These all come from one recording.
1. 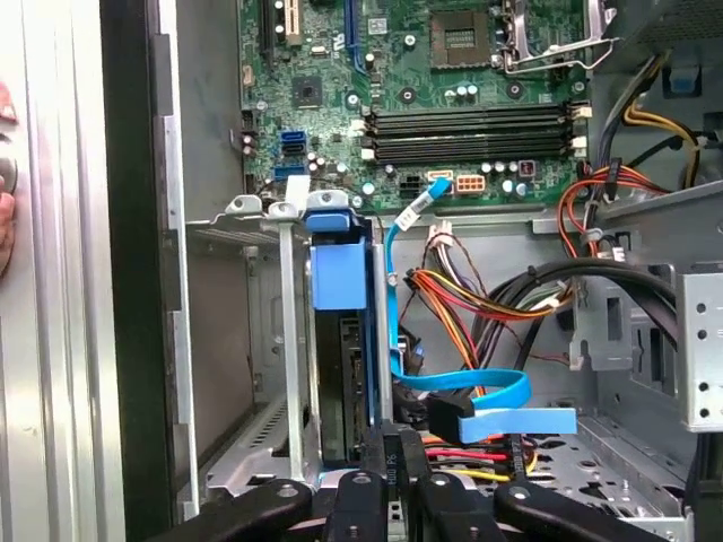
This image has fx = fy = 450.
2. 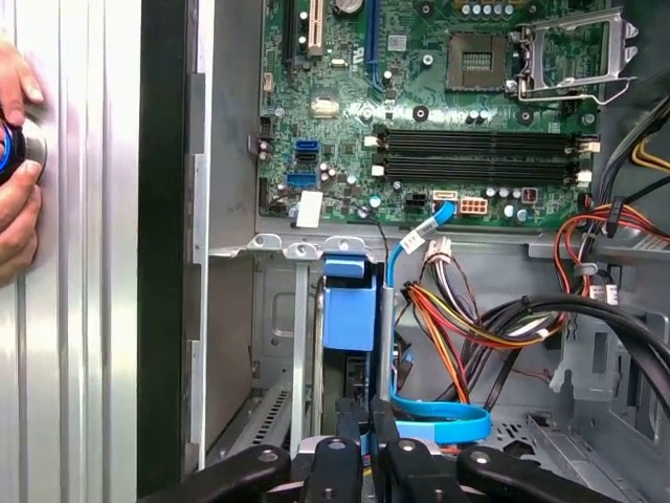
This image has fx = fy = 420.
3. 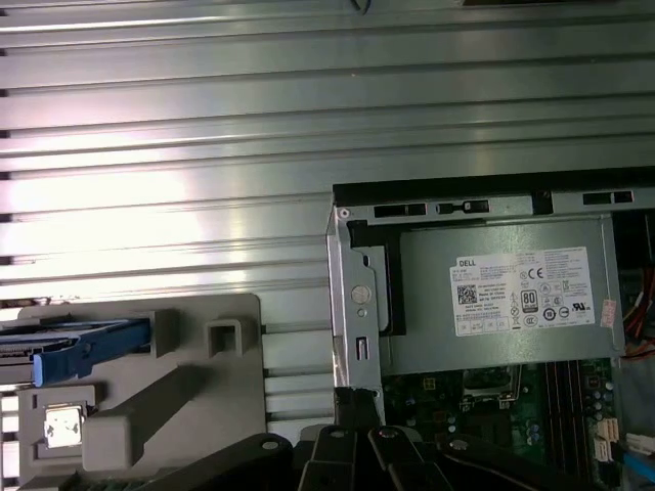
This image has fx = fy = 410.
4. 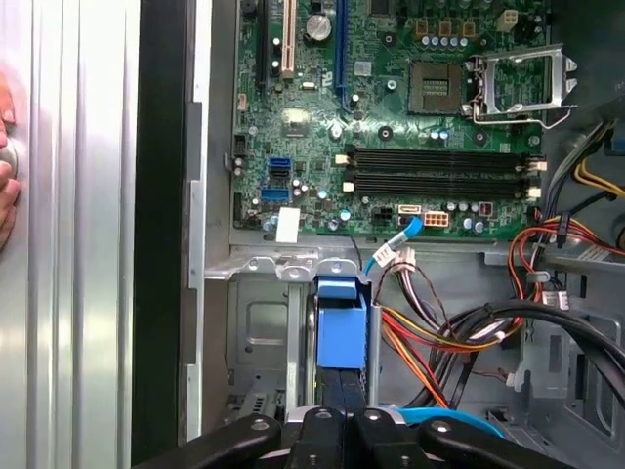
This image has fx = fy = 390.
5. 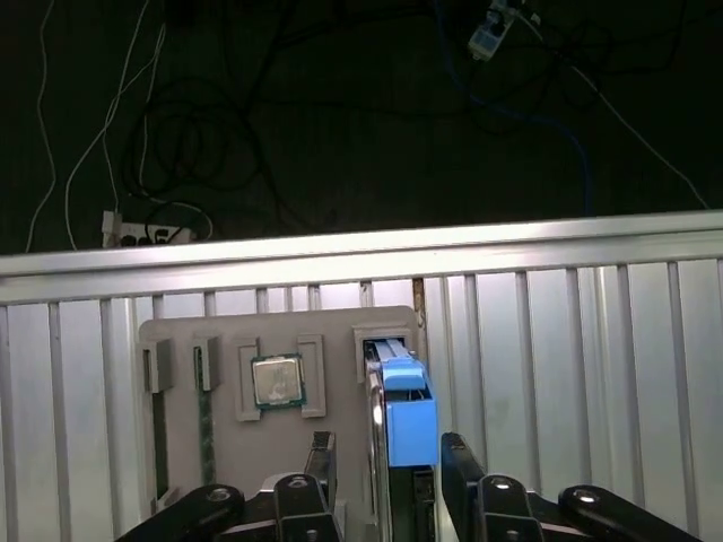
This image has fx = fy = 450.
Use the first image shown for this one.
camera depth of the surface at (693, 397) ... 0.168 m
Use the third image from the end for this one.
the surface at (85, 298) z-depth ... 0.371 m
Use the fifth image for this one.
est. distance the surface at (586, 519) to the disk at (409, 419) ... 0.088 m
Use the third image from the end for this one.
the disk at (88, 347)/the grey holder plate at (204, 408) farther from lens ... The grey holder plate
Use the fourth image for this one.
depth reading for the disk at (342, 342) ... 0.169 m
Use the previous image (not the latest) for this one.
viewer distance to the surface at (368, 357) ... 0.180 m
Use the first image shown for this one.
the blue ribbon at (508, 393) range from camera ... 0.153 m
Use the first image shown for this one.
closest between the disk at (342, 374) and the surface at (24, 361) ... The disk at (342, 374)
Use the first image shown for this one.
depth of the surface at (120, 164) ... 0.168 m
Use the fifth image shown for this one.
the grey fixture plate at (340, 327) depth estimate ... 0.333 m
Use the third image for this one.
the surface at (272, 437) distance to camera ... 0.104 m
